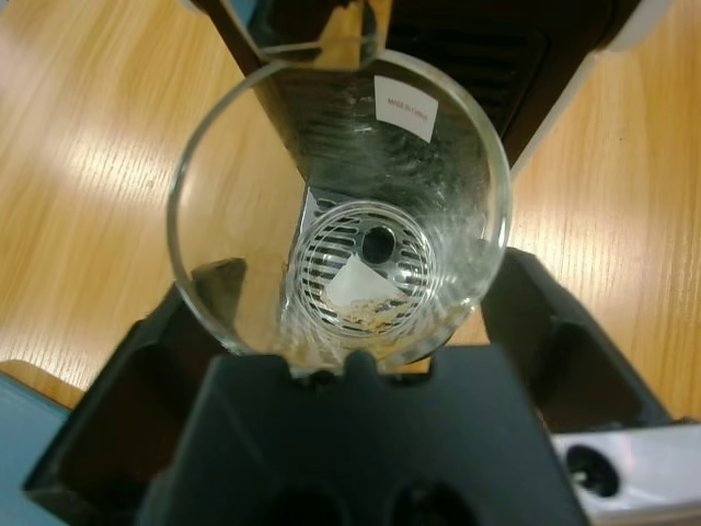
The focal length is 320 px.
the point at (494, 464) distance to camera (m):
0.042
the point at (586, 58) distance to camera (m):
0.067
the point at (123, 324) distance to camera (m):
0.185
